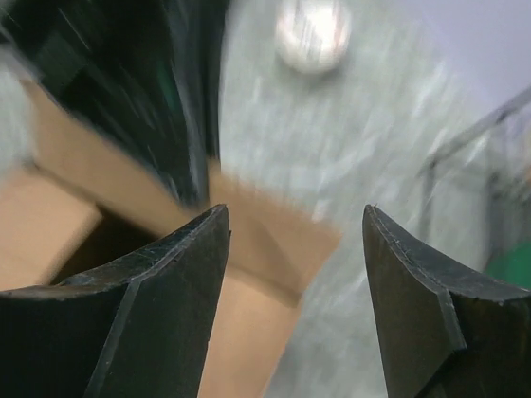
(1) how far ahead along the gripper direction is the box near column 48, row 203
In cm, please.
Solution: 2.8cm
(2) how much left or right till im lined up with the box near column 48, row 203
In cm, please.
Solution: left 13.1cm
